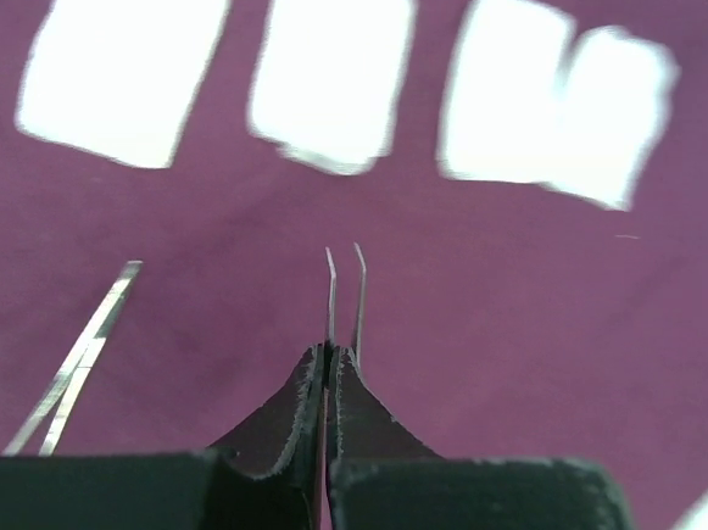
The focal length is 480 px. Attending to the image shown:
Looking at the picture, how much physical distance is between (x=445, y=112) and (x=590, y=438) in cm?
18.3

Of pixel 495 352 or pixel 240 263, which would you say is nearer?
pixel 240 263

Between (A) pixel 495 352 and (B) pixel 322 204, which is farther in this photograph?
(A) pixel 495 352

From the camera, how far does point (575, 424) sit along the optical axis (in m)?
0.239

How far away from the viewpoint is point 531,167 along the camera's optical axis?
203 mm

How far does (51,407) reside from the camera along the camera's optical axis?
0.171 m

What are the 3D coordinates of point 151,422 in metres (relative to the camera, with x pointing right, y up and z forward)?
(-0.078, -0.061, 0.182)

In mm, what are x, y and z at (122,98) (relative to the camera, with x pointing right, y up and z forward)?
(-77, 55, 158)

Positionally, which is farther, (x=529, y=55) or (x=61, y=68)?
(x=529, y=55)

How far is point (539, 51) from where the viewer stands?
19.3cm

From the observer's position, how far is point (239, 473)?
0.040m

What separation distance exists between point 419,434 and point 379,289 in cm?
7.2

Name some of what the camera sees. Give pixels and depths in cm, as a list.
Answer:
- drape (509, 294): 21.4 cm

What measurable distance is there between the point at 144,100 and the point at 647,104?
0.210 meters

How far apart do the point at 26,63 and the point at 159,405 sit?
4.90 inches

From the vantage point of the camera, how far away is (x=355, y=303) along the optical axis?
0.195 m

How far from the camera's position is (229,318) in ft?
0.599

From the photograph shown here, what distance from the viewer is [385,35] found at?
0.177 metres
